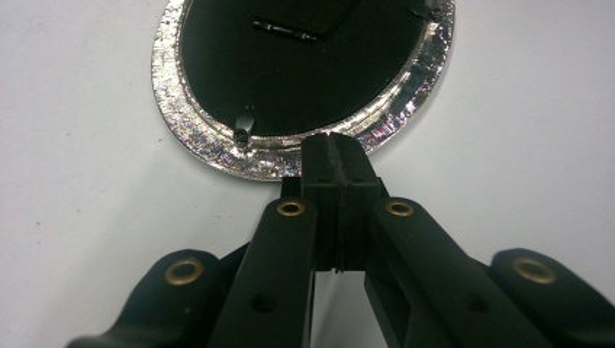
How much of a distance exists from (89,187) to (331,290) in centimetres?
9.2

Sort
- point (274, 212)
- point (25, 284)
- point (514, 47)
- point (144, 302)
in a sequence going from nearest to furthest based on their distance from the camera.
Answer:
point (144, 302)
point (274, 212)
point (25, 284)
point (514, 47)

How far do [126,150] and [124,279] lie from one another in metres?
0.05

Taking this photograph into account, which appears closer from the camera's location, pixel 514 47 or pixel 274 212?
pixel 274 212

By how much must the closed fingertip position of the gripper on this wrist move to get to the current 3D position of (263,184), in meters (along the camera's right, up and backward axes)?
(-0.020, -0.008, -0.001)

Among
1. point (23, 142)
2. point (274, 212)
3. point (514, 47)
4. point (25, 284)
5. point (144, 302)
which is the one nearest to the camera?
point (144, 302)

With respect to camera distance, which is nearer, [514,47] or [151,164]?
[151,164]

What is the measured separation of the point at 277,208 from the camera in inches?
2.88

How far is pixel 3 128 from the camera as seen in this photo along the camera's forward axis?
0.12 meters

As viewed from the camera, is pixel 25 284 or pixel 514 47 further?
pixel 514 47

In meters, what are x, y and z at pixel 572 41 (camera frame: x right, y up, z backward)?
(0.122, 0.061, -0.144)

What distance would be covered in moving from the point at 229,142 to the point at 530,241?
0.11m

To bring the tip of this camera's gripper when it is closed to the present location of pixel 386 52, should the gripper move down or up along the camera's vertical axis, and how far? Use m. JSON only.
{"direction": "up", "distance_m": 0.045}

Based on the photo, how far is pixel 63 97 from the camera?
0.421 feet

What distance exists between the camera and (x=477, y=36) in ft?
0.47

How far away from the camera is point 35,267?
100mm

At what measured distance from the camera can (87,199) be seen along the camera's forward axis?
110 mm

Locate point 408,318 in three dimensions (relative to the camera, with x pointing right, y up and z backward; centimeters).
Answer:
(2.0, -2.9, -6.2)

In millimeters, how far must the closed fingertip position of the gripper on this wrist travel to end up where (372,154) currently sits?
20

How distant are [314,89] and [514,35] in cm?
10.4

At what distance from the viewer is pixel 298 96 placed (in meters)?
0.11

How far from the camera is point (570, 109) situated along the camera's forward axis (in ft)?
0.42

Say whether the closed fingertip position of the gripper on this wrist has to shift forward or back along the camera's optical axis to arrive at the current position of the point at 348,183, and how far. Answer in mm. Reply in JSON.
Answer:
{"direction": "back", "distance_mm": 32}

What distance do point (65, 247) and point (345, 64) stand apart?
116 millimetres

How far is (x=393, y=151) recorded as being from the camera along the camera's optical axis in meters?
0.12

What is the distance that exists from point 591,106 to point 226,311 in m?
0.16

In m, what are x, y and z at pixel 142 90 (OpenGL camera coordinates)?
(-0.069, 0.035, -0.130)
